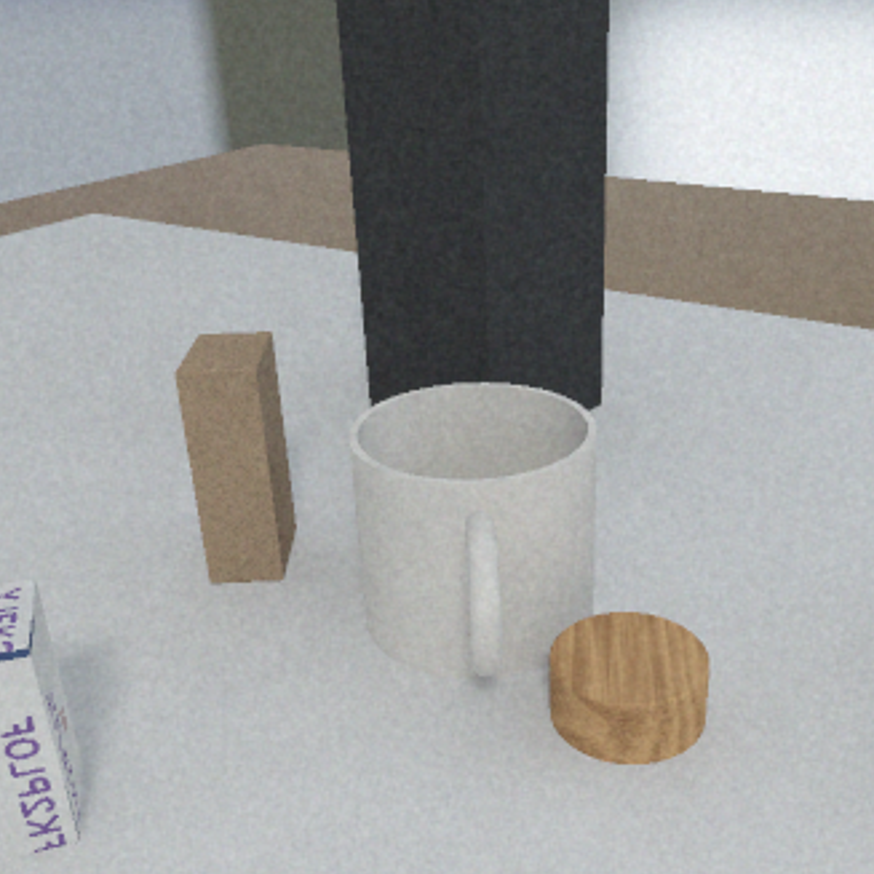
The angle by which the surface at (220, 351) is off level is 0°.
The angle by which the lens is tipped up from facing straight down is 66°.
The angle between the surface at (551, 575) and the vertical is 0°.
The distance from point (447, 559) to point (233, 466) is 11.0 cm.
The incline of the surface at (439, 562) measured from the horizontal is 90°.
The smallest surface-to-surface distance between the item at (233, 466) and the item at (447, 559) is 4.1 cm.
